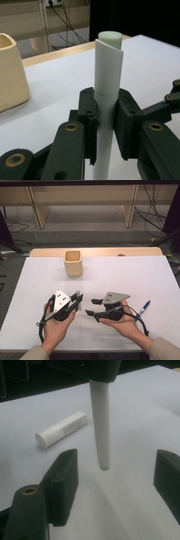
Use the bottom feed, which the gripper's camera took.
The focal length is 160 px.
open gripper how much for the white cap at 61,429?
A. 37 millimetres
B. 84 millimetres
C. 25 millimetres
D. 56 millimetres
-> C.
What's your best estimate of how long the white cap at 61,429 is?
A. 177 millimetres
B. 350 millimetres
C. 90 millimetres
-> C.
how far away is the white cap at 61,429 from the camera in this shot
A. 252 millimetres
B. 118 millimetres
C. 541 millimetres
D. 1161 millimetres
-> A.
